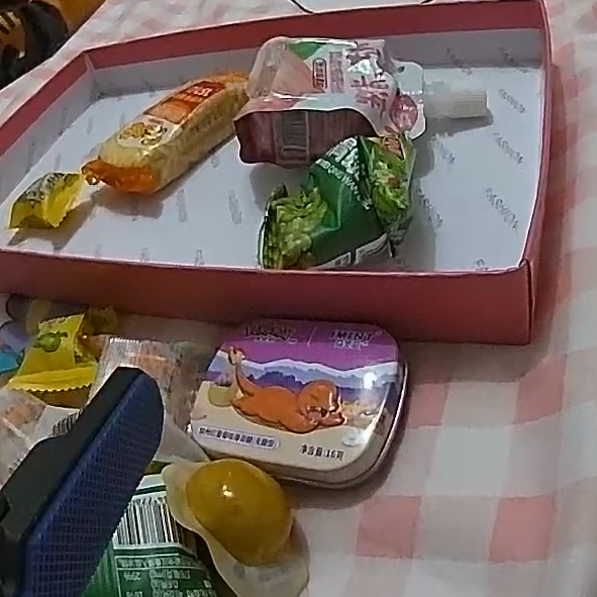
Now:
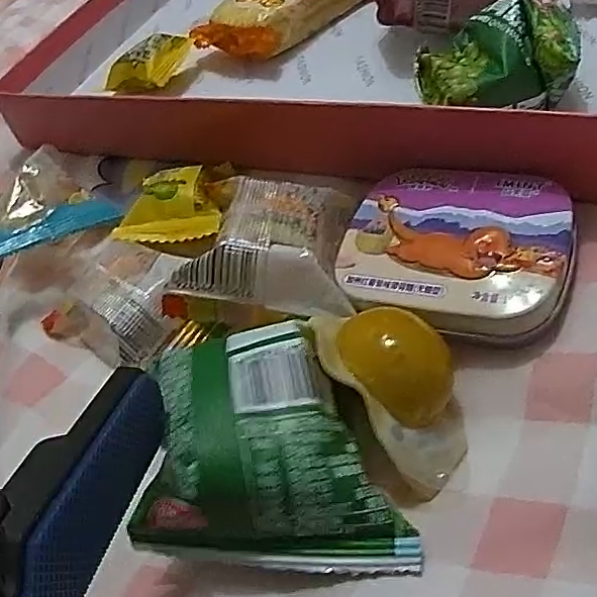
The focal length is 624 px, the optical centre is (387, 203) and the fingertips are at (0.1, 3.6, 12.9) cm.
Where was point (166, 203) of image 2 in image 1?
[51, 355]
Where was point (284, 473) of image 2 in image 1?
out of view
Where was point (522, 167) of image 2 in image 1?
[355, 316]
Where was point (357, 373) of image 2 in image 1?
[202, 520]
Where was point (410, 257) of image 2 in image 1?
[251, 410]
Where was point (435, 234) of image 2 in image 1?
[273, 388]
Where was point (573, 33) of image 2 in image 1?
[417, 168]
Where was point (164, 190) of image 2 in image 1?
[49, 342]
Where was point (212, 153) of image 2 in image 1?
[98, 296]
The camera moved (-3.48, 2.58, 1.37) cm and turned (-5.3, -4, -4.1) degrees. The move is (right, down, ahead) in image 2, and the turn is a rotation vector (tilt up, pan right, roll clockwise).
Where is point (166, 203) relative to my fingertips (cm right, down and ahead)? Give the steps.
In image 1: (51, 355)
Lens distortion: too large to triangulate
Depth: about 17.9 cm
Right of the camera: about -6.6 cm
Down from the camera: about 0.0 cm
Offset = (right, down, depth) - fingertips = (-6.6, 0.0, 17.9) - (0.1, 3.6, 12.9) = (-6.7, -3.6, 5.0) cm
Would closing now pinch that exact spot? no
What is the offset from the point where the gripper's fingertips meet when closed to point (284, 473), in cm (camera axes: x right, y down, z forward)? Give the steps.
In image 1: out of view, so can't triangulate
Depth: about 10.7 cm
Right of the camera: about -1.9 cm
Down from the camera: about 5.0 cm
Offset = (right, down, depth) - fingertips = (-1.9, 5.0, 10.7) - (0.1, 3.6, 12.9) = (-2.0, 1.4, -2.2) cm
Would closing now pinch that exact spot? maybe
